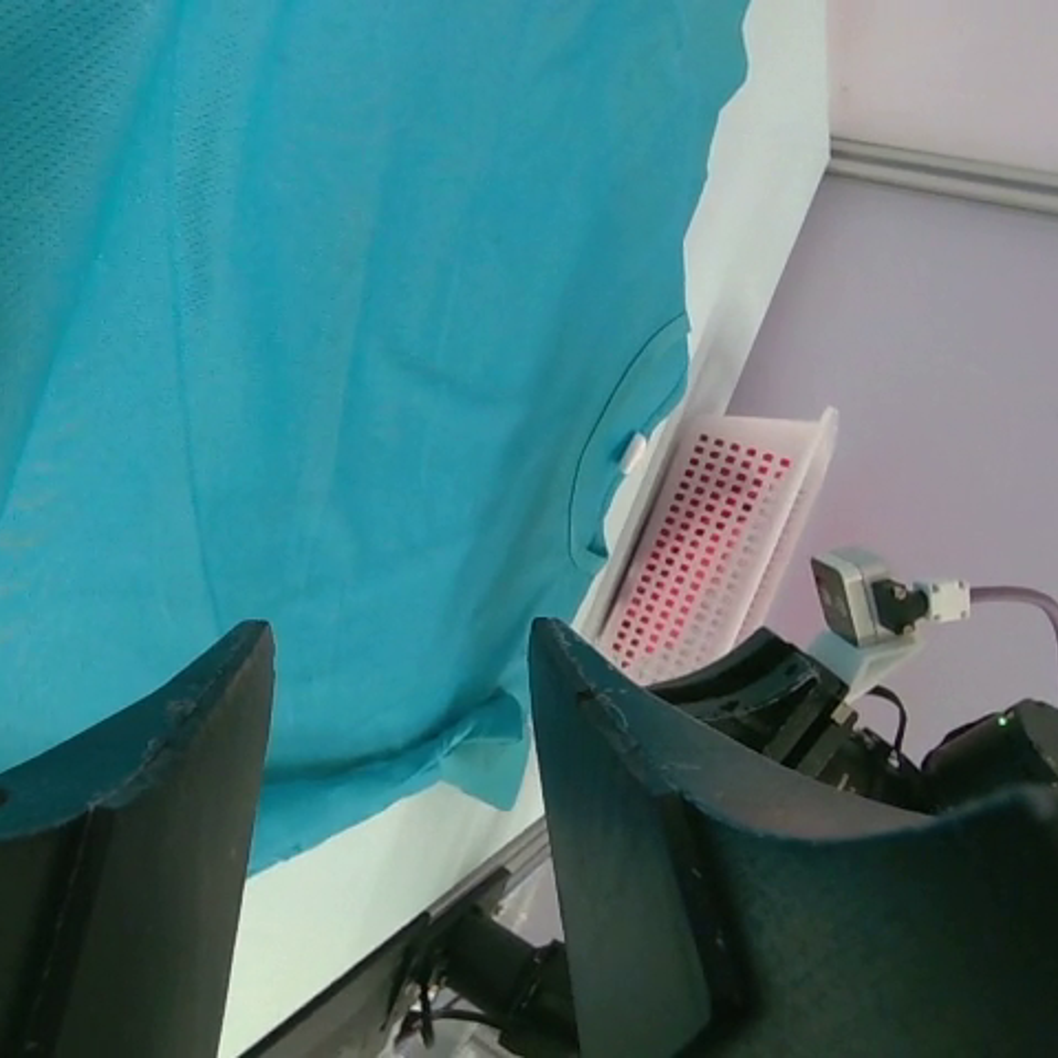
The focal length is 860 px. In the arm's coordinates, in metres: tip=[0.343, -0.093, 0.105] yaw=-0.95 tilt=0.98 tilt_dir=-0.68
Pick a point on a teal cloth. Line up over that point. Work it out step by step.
Teal cloth: pixel (133, 325)
Spot straight below the gripper: (50, 470)
Error right in the picture ≈ 0.030 m
Error up in the picture ≈ 0.024 m
Picture right, in the arm's axes = (cos(yaw), sin(yaw)) = (cos(-0.95), sin(-0.95)) = (0.582, -0.813)
Picture up, in the arm's axes = (-sin(yaw), cos(yaw)) = (0.813, 0.582)
Move = error right × picture right + error up × picture up = 0.030 × (0.582, -0.813) + 0.024 × (0.813, 0.582) = (0.037, -0.010) m
New position = tip + move = (0.343, -0.093) + (0.037, -0.010) = (0.380, -0.103) m
Length of the move = √(0.037² + (-0.010)²) = 0.038 m
Lined up before the move (within 0.02 m)? 0.038 ≥ 0.02, so no
